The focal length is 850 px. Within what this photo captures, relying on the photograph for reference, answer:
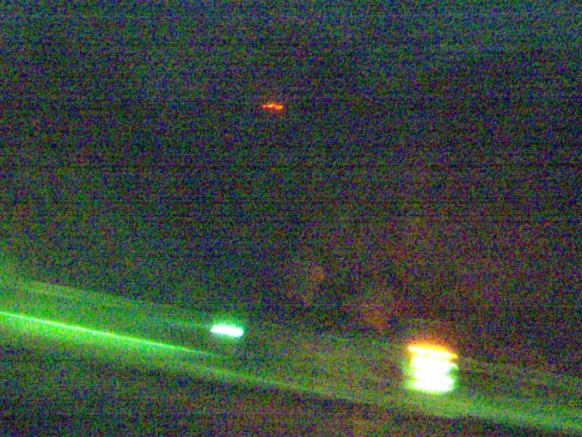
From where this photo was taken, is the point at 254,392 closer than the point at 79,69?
Yes

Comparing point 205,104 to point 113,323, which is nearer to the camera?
point 113,323

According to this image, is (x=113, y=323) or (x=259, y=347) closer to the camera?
(x=259, y=347)

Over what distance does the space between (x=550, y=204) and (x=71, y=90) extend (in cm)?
1855

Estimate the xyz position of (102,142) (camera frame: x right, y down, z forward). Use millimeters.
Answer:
(-7477, -2885, 33114)

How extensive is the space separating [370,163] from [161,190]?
9.67 meters

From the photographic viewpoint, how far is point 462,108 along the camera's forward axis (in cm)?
2815

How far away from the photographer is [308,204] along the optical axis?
106ft

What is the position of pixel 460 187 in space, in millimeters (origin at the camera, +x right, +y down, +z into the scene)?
(5086, -890, 26438)

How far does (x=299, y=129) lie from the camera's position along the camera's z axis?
26.6 metres

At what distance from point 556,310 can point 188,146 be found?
14593 mm

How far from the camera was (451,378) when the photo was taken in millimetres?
14748

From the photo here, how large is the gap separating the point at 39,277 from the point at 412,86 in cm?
1412

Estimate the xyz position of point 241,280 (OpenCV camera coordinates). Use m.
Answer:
(-1.85, 2.19, 30.83)

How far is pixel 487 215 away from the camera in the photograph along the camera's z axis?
31.9m

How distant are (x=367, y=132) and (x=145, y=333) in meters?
9.86

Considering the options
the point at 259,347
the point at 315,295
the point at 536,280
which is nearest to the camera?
the point at 259,347

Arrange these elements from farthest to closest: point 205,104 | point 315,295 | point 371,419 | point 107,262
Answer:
1. point 205,104
2. point 107,262
3. point 315,295
4. point 371,419

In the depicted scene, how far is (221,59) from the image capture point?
30.0m

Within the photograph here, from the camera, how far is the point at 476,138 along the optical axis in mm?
28458

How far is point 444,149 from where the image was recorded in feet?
85.4

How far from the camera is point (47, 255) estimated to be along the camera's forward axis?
29.3 metres

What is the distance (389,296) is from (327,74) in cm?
789
